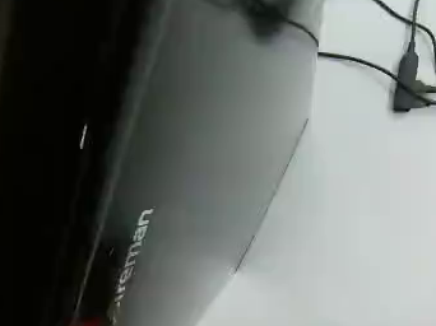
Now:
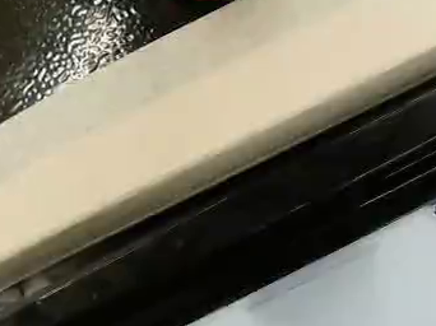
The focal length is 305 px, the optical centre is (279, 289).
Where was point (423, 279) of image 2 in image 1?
[366, 151]
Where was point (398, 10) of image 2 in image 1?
out of view
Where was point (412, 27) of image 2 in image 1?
out of view
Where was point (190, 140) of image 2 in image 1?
out of view
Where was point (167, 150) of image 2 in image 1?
out of view
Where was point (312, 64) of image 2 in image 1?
out of view
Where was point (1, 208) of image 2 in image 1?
out of view
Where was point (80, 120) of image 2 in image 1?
out of view
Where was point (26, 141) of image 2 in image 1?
out of view
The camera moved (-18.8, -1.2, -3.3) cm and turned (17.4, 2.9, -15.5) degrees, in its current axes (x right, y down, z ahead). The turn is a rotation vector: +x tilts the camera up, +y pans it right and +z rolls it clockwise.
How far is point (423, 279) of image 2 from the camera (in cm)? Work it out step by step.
Match in image 1: (366, 151)
Lens distortion: small
Without the rotation = (366, 151) rotated by (-17.4, -2.9, 15.5) degrees = (363, 275)
Shift in x = 363 - 423 = -60 px
Pixels from centre = 363 - 279 = 84 px
Depth = (focal length × move right - pixels from centre × move ahead) / shift = (305 × (-18.8) - 84 × (-3.3)) / (-60) = (-5734 - (-277.2)) / (-60) = -5456.8 / (-60) = 90.9 cm
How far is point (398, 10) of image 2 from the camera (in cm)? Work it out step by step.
Match in image 1: out of view, so can't triangulate
Depth by eye ≈ 11.2 cm
